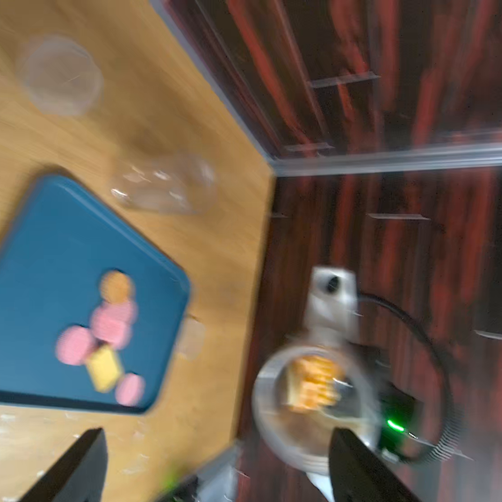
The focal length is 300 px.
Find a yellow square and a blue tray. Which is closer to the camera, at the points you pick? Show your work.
Yellow square: at (104, 364), depth ≈ 39.4 cm
Blue tray: at (68, 240), depth ≈ 34.5 cm
Comparison: 34.5 < 39.4
Closer to the camera: blue tray
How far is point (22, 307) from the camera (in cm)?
31.0
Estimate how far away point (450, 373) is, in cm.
62.3
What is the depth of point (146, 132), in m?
0.43
